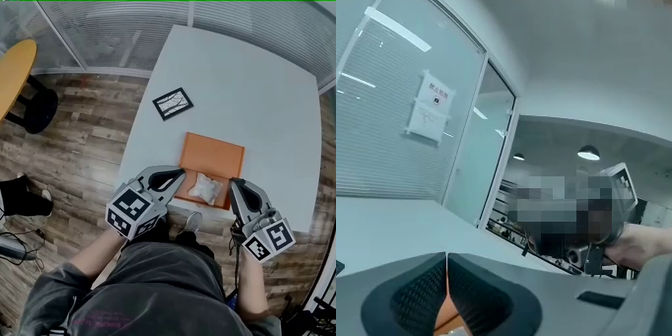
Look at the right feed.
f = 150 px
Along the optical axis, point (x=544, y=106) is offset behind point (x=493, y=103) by 0.45 meters.
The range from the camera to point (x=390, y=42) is 0.59 meters.
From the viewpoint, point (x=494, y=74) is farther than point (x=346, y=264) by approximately 1.52 meters.
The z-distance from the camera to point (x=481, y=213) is 2.19 meters.
